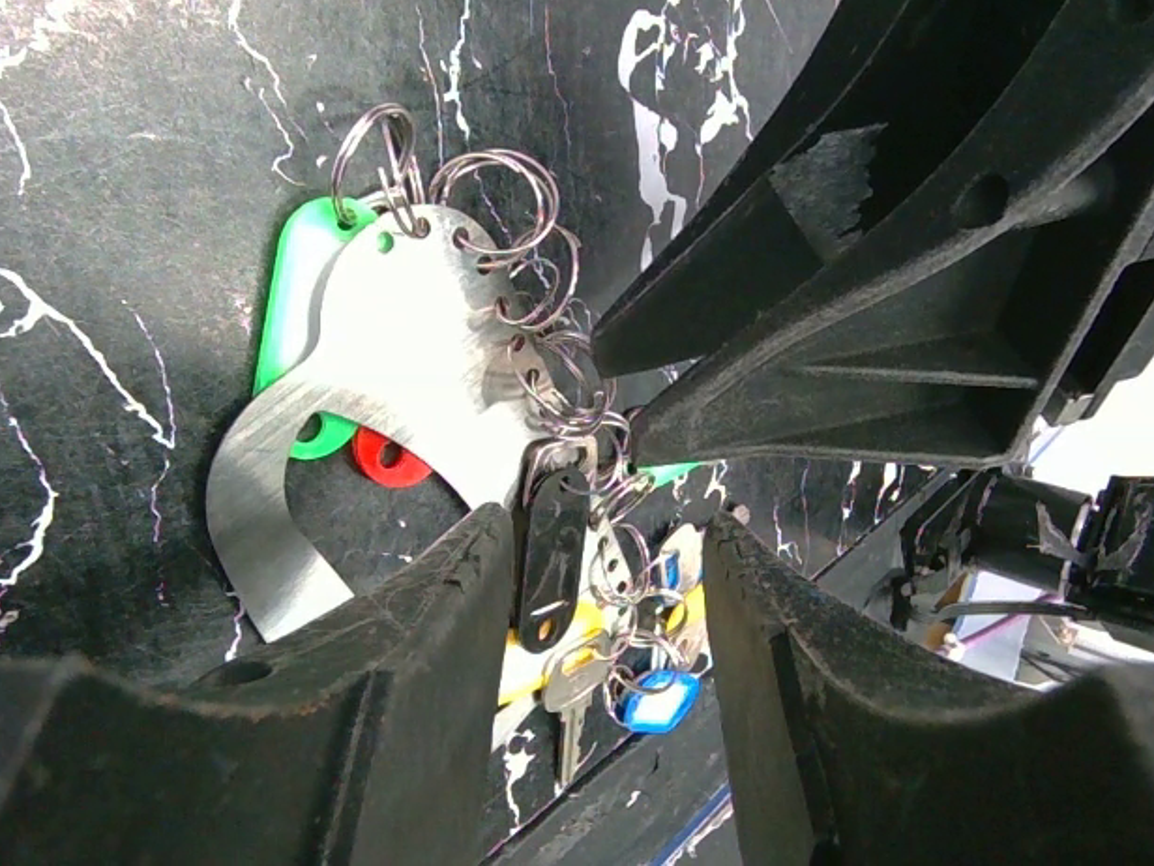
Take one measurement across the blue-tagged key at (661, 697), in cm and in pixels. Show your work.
Actual size ~ 2.6 cm
Edges: (633, 730), (684, 672)
Apparent size = sqrt((684 - 633)**2 + (730 - 672)**2) = 77 px
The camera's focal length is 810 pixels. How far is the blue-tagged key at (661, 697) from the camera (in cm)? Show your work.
Distance from the camera = focal length * actual size / apparent size = 810 * 2.6 / 77 = 27.4 cm
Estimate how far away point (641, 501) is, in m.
0.241
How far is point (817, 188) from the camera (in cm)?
16.6
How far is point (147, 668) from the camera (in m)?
0.141
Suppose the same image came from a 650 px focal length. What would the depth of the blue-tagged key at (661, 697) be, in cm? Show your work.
Distance from the camera = focal length * actual size / apparent size = 650 * 2.6 / 77 = 21.9 cm
